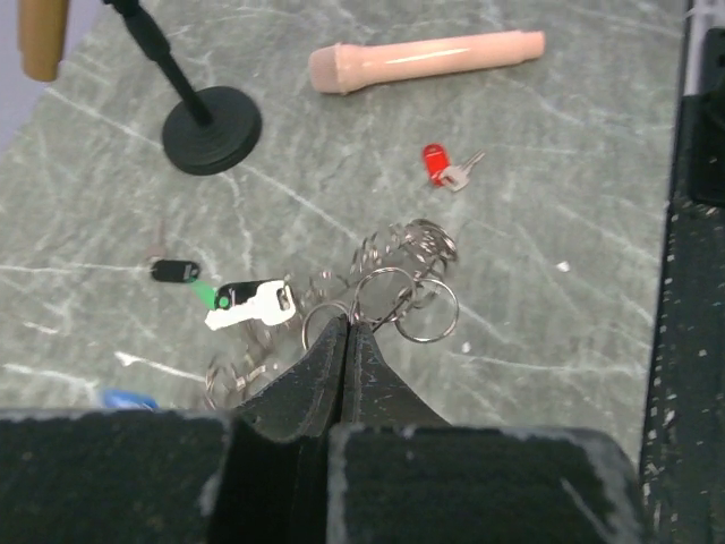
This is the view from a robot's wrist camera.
> Of the surface at (112,494) and the surface at (664,172), which lies nearer to the camera?
The surface at (112,494) is the nearer one.
> Estimate the distance between the camera and the surface at (515,416).
Somewhere near 36.1 cm.
> What's the camera depth reading for the surface at (310,37)?
Looks like 56.8 cm.
> Range to the surface at (128,370)?
Close to 43.2 cm.
> Does the surface at (144,136) sit beyond the 39 cm mark from the camera? Return a boolean.
True
> Compute the depth of the surface at (668,282) in camera coordinates.
Its depth is about 38.1 cm.
